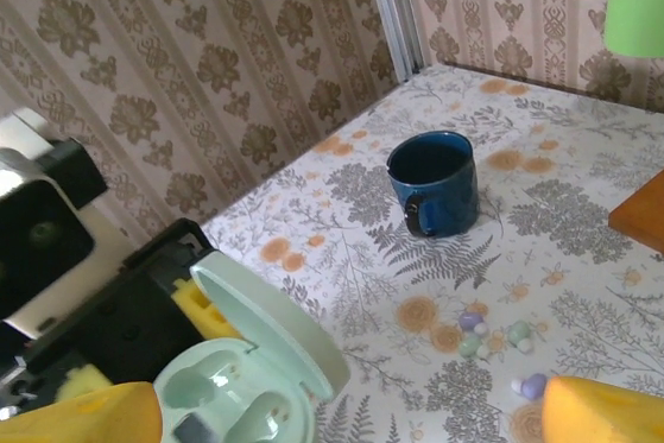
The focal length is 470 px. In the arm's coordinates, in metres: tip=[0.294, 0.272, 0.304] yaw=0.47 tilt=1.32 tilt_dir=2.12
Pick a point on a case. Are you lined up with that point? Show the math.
Case: pixel (229, 435)
Spot straight below the gripper: below the picture
Gap right in the picture ~ -0.043 m
Gap up in the picture ~ 0.012 m
Picture right, in the arm's axes = (cos(yaw), sin(yaw)) = (cos(0.47), sin(0.47)) = (0.892, 0.453)
Picture up, in the arm's axes = (-sin(yaw), cos(yaw)) = (-0.453, 0.892)
Move = gap right * picture right + gap up * picture up = -0.043 * (0.892, 0.453) + 0.012 * (-0.453, 0.892) = (-0.044, -0.009) m
Target = tip + move = (0.294, 0.272) + (-0.044, -0.009) = (0.250, 0.263) m
Length of the move = sqrt((-0.044)**2 + (-0.009)**2) = 0.045 m
Lined up (within 0.02 m)? 0.045 >= 0.02, so no
